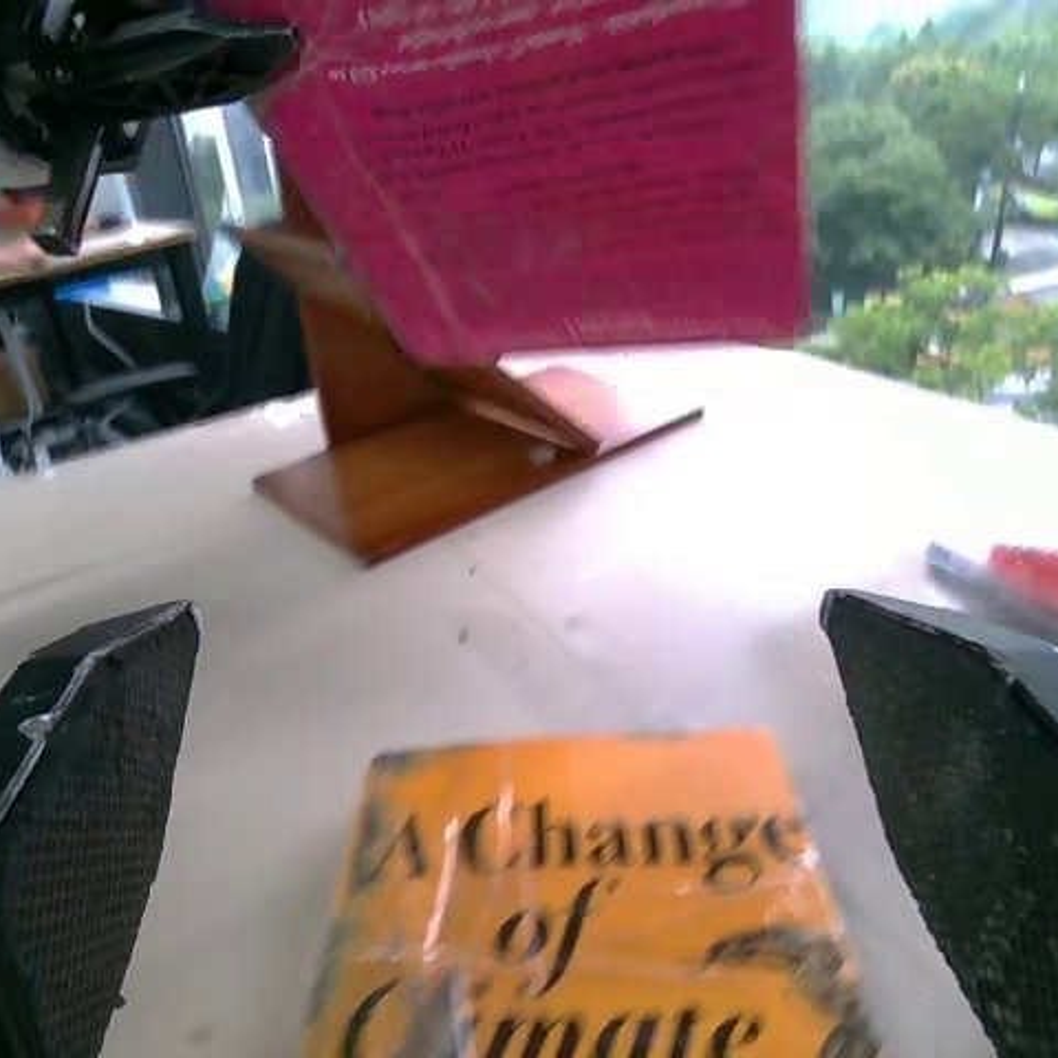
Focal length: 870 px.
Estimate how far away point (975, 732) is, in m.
0.074
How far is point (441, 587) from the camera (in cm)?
46.3
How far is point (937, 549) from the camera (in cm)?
35.3
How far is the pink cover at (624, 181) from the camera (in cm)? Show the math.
True span ≈ 16.8 cm
Endpoints: (296, 181), (805, 181)
Apparent span = 805 − 296 = 509 px
Distance from the camera = focal length × true span ÷ apparent span = 870 × 16.8 ÷ 509 = 28.7 cm
